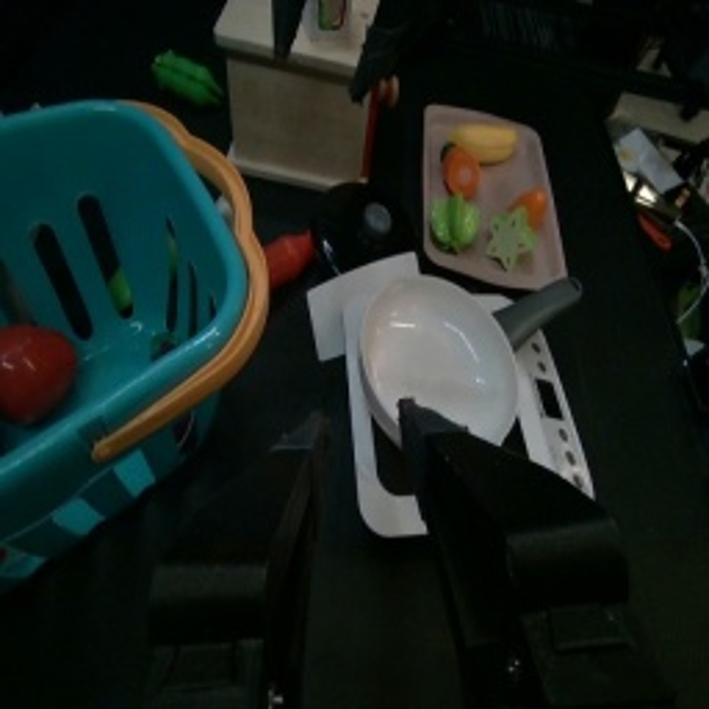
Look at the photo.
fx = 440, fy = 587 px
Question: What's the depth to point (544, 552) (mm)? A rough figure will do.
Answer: About 72 mm.

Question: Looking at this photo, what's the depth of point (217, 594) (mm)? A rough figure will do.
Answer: About 69 mm.

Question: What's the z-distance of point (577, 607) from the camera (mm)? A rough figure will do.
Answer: About 71 mm.

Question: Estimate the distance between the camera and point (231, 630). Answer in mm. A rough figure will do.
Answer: About 69 mm.

